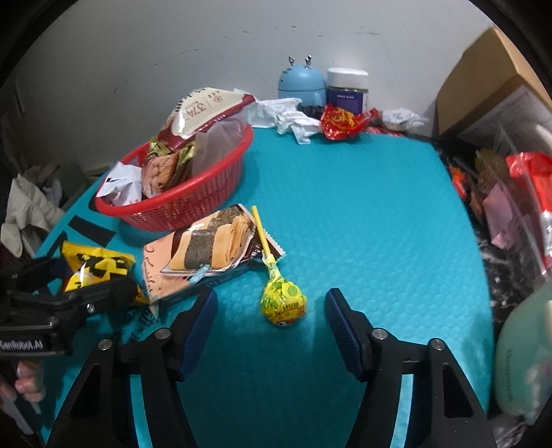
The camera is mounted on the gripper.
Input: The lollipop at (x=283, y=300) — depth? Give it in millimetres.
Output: 109
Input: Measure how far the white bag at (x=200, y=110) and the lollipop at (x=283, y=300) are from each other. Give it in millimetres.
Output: 179
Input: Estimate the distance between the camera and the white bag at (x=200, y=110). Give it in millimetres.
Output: 168
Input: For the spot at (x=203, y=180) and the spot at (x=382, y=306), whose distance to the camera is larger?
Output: spot at (x=203, y=180)
